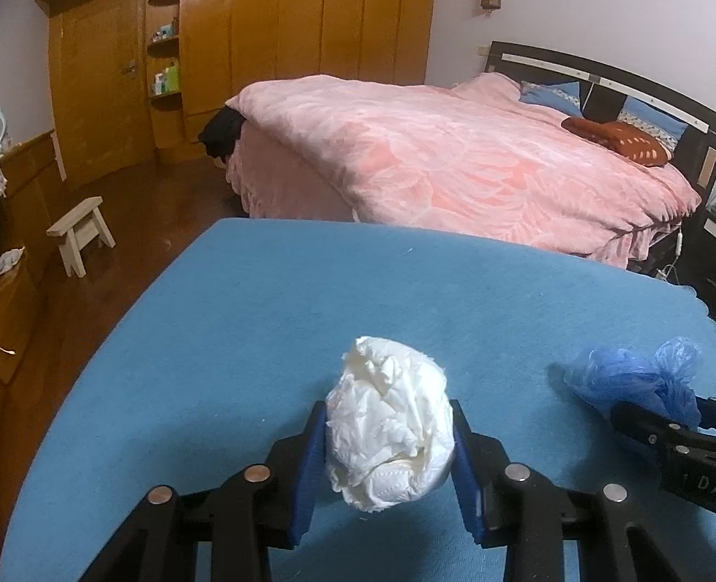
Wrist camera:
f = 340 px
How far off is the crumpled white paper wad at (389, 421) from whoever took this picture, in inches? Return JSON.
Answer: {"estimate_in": 4.0}
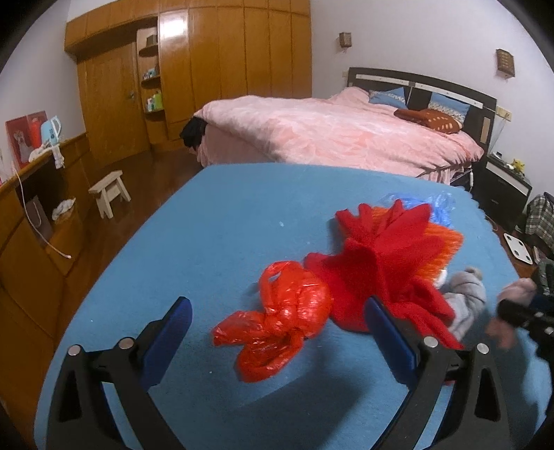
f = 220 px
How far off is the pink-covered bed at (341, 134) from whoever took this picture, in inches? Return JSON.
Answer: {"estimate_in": 22.5}
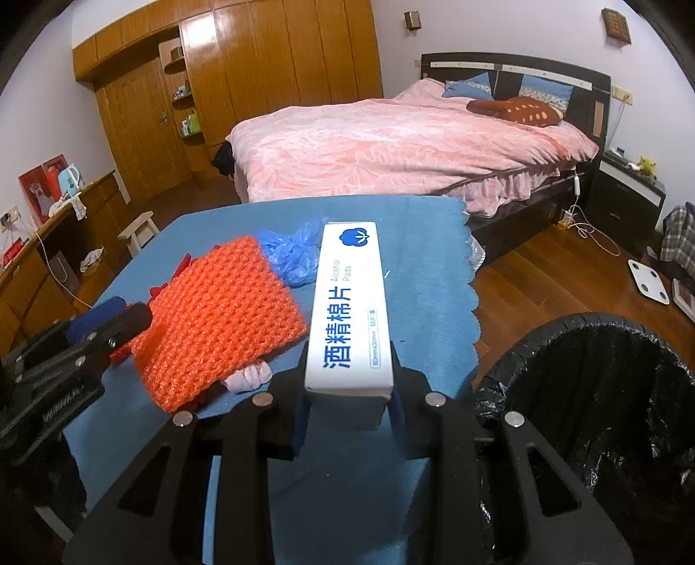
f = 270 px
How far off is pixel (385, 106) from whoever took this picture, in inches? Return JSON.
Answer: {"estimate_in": 54.8}
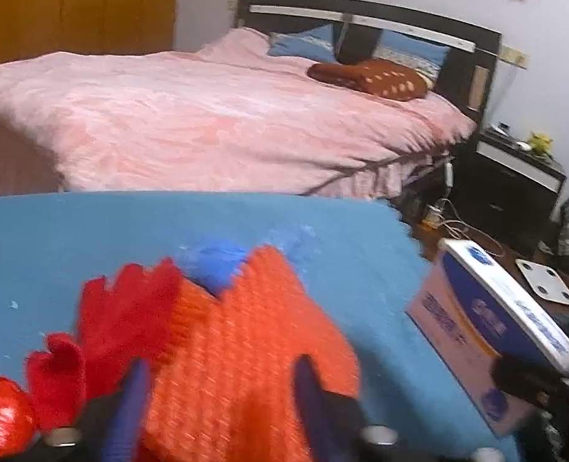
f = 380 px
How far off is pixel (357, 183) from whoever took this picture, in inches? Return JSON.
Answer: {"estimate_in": 38.8}
